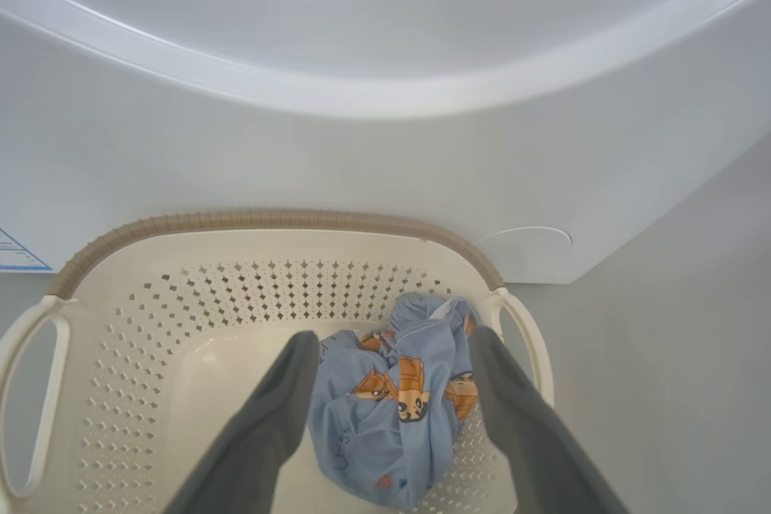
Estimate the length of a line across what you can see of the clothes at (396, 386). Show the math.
Real size ≈ 16.5 cm
Edges: (377, 504), (411, 293)
Size in pixels = √((411 - 377)² + (504 - 293)²) = 214 px
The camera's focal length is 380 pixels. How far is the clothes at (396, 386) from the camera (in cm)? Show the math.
Depth = focal length × real size / size in pixels = 380 × 16.5 / 214 = 29.3 cm
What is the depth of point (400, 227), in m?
0.280
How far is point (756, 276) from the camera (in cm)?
53.1
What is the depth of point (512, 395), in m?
0.078
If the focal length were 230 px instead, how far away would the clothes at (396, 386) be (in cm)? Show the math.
Depth = focal length × real size / size in pixels = 230 × 16.5 / 214 = 17.7 cm
